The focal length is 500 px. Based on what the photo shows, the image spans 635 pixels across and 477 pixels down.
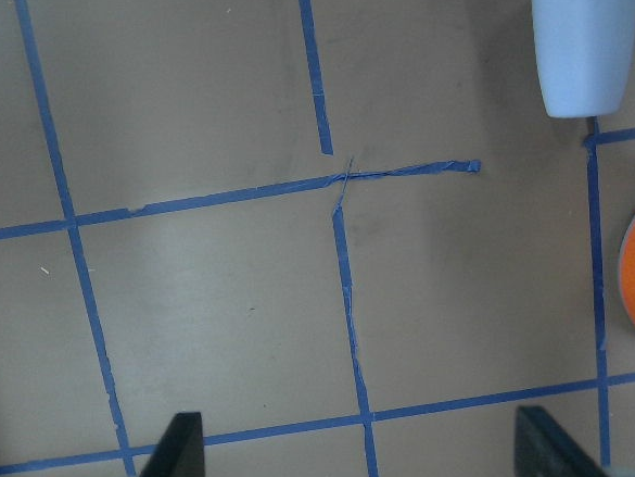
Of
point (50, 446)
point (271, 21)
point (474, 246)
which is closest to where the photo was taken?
point (271, 21)

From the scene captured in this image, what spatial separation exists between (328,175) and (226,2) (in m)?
0.171

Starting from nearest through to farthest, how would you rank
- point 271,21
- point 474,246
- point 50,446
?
point 271,21 < point 474,246 < point 50,446

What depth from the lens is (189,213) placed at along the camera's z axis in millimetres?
463

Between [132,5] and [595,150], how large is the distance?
16.85 inches

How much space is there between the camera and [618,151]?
0.457 m

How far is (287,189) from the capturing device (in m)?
0.460

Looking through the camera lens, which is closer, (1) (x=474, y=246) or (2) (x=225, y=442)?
(1) (x=474, y=246)

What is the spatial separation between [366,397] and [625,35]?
38.1 centimetres

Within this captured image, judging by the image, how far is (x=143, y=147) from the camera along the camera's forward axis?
45.2 centimetres

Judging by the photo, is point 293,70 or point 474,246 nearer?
point 293,70

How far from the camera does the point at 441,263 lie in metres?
0.473

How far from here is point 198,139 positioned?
17.75 inches

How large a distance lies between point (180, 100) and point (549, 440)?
40.5 centimetres

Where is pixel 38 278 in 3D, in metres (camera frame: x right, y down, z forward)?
(-0.262, 0.038, 0.473)

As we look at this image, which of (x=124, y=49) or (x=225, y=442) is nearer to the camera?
(x=124, y=49)

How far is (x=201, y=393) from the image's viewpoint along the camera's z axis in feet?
1.624

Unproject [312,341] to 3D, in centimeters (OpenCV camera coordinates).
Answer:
(-0.5, 9.9, 48.6)

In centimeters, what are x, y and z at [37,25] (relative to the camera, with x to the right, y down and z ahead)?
(-24.1, -18.3, 43.2)

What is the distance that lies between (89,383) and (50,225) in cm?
15.7

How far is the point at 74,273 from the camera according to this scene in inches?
18.58

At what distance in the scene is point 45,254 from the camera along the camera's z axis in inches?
18.44

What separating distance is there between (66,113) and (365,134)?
0.265 m
